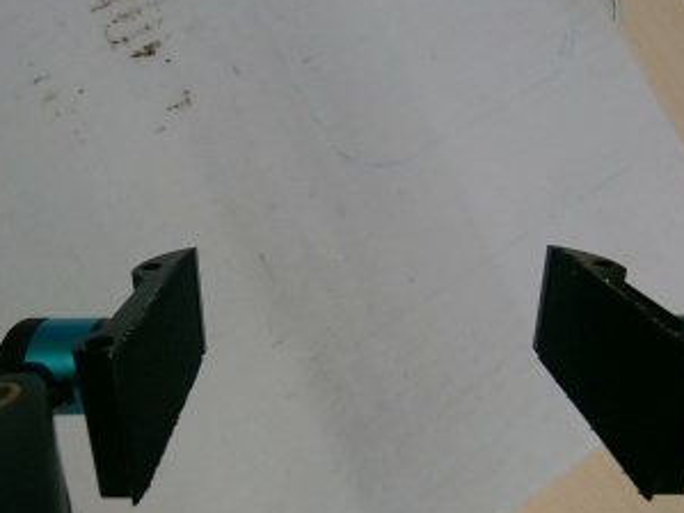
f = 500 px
I'm checking: pixel (271, 95) further than 20 inches from the camera? Answer: no
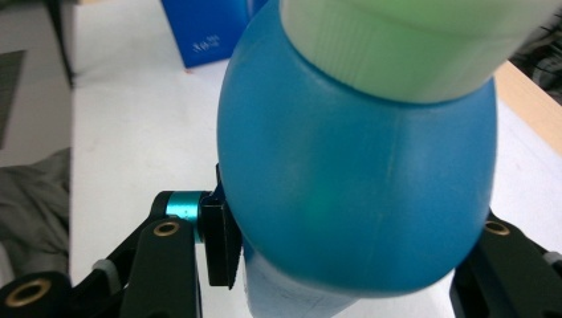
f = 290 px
I'm checking: pixel (224, 244) further than 1 inch from the camera? Answer: yes
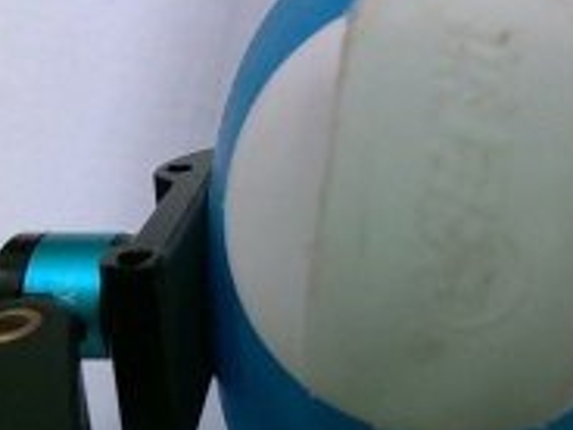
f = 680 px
I'm checking: pixel (166, 126) further than 6 inches from the camera? Answer: yes
